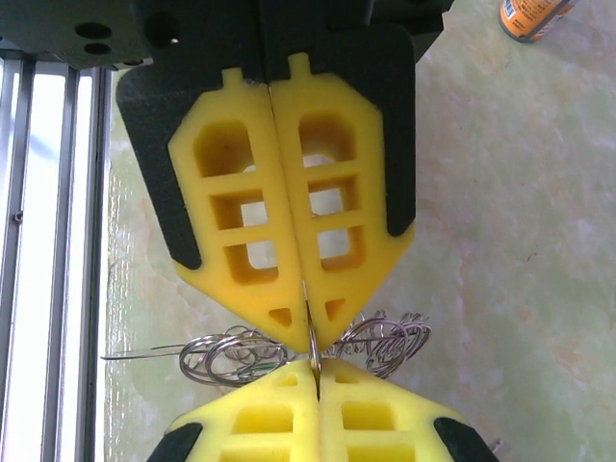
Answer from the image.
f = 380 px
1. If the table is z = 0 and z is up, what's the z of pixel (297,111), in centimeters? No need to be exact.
21 cm.
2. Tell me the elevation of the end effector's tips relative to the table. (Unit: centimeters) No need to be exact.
17 cm.
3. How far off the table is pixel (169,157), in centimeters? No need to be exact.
20 cm.
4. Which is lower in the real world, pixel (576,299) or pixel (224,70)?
Pixel (576,299).
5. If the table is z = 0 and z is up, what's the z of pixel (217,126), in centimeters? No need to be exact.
21 cm.
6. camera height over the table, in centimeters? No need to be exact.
27 cm.
